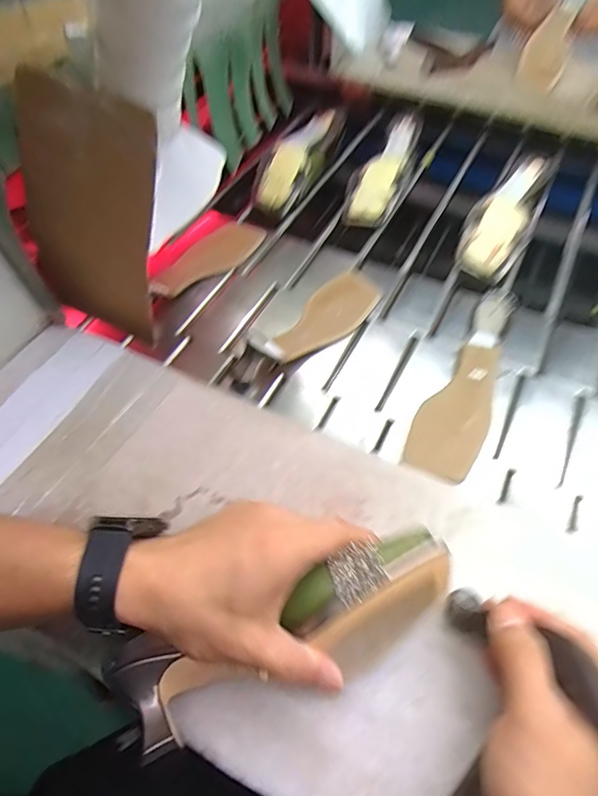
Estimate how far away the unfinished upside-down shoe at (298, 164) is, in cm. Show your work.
Edge pixels: (336, 109), (259, 211)
Physical size across the line of sight ≈ 19.7 cm
Apparent size = sqrt((336 - 259)^2 + (211 - 109)^2) = 128 px
Focal length ≈ 480 px
Depth = focal length * physical size / apparent size = 480 * 19.7 / 128 = 73.9 cm
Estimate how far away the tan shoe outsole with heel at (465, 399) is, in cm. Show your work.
Edge pixels: (508, 293), (430, 475)
Physical size across the line of sight ≈ 20.9 cm
Apparent size = sqrt((508 - 430)^2 + (475 - 293)^2) = 198 px
Depth = focal length * physical size / apparent size = 480 * 20.9 / 198 = 50.7 cm
